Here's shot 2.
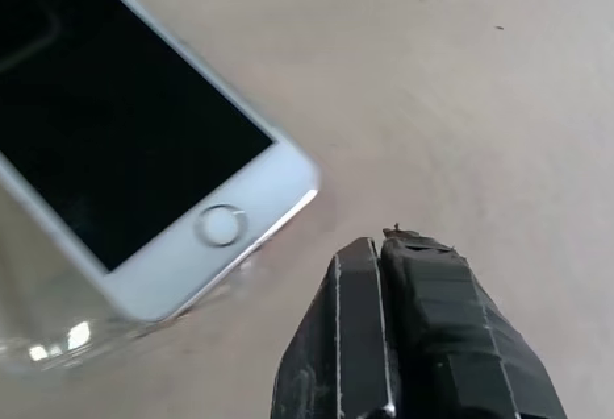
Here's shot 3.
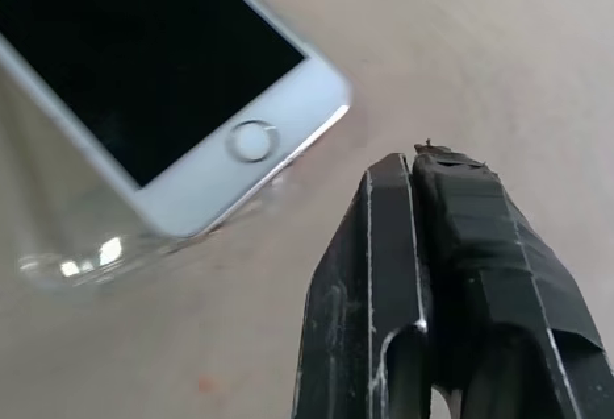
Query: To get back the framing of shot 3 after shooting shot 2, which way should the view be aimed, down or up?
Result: Down
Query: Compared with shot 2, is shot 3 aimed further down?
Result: Yes
